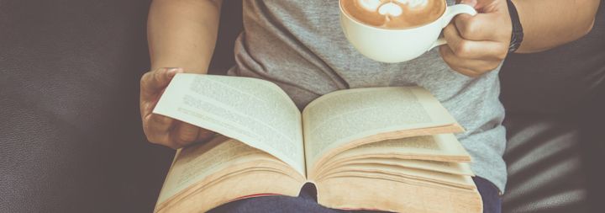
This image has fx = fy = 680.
Along its longest axis, the cup handle @ (450,16) measures 5.1cm.
The z-distance from the camera to the book page @ (402,151) is 62.3cm.
